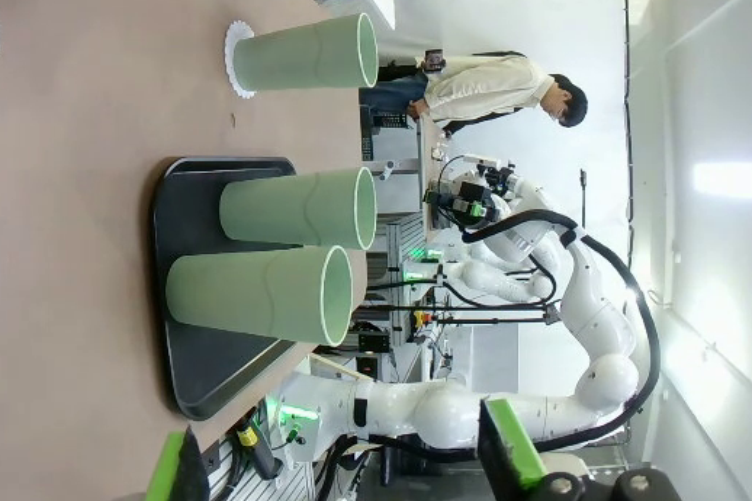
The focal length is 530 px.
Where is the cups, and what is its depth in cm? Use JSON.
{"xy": [304, 54], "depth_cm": 57.7}
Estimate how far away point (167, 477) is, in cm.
10.4
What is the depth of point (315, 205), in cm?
51.3
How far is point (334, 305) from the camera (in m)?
0.48
